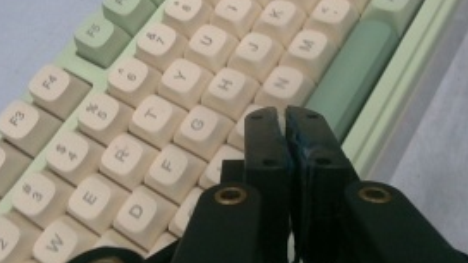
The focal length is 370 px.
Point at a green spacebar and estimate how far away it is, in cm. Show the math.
Position in the image: (353, 73)
Edge pixels: (333, 63), (372, 87)
Apparent size = √((372 - 333)² + (87 - 63)²) = 46 px
Real size ≈ 1.7 cm
Distance from the camera = focal length · real size / apparent size = 370 · 1.7 / 46 = 13.7 cm
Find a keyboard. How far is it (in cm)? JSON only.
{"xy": [219, 38], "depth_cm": 15.1}
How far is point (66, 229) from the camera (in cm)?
12.9
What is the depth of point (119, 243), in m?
0.126
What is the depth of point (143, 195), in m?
0.129
